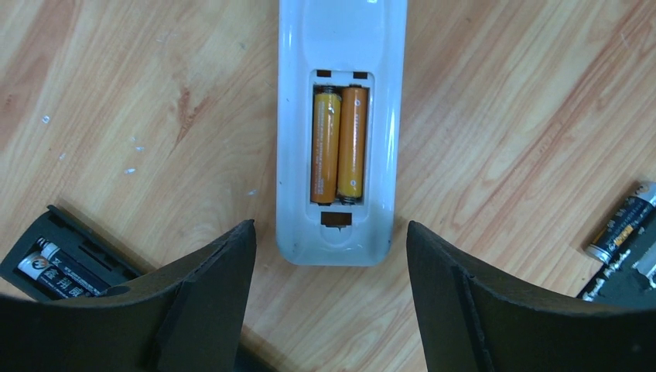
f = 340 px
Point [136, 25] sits 13.7 centimeters from the camera.
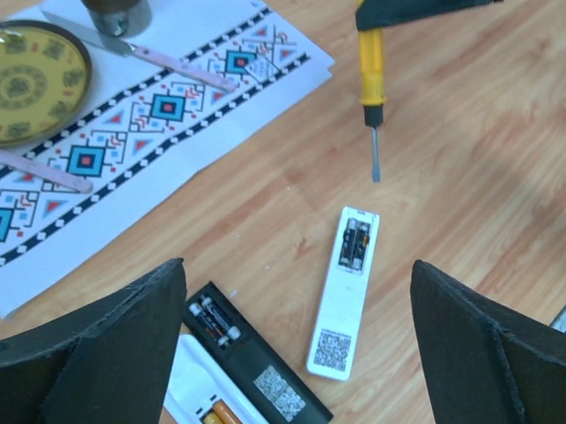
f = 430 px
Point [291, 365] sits 35.3 centimeters from the camera.
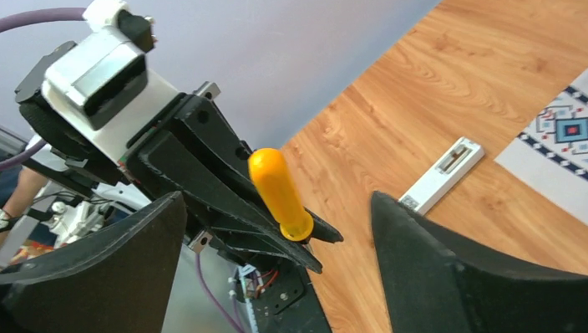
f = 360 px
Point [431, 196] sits 50.2 centimeters from the camera.
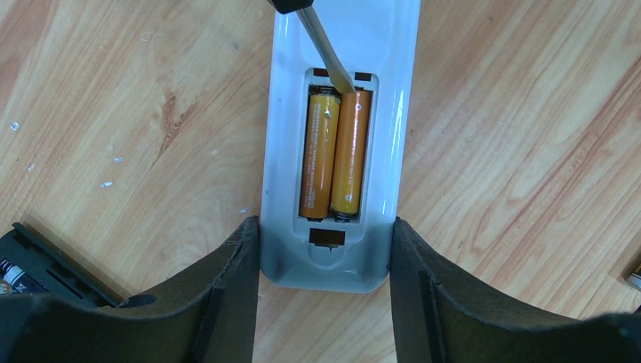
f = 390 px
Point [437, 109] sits 14.8 centimeters from the camera.
